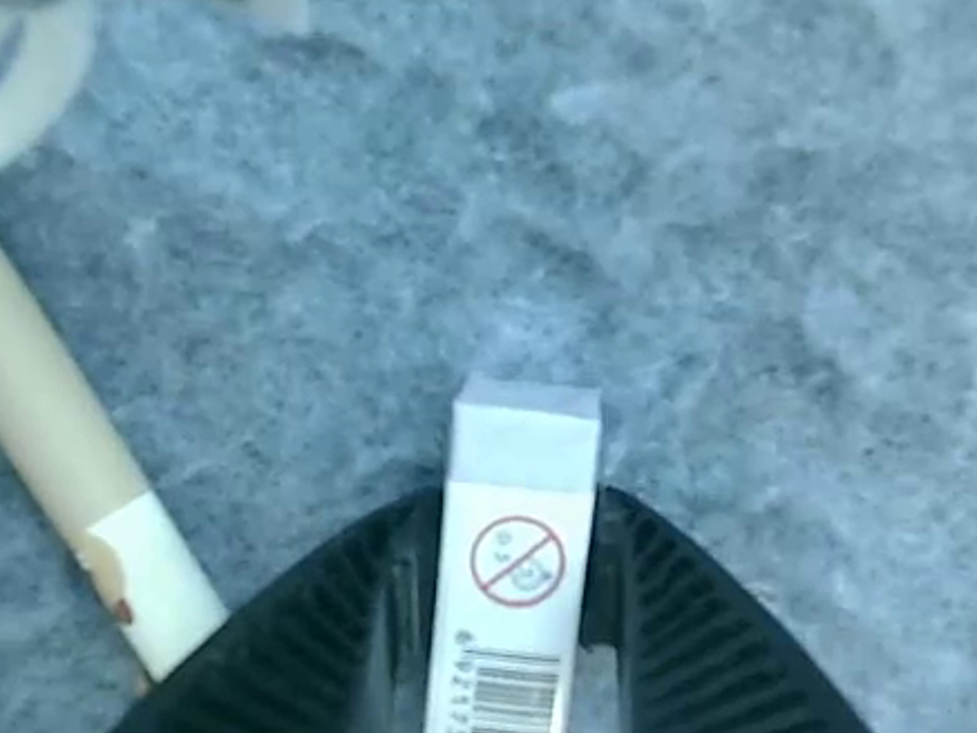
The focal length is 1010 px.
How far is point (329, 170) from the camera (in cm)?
11.5
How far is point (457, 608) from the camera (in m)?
0.10
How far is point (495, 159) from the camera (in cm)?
11.4
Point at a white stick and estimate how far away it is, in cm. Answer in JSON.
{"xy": [522, 503], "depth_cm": 10.4}
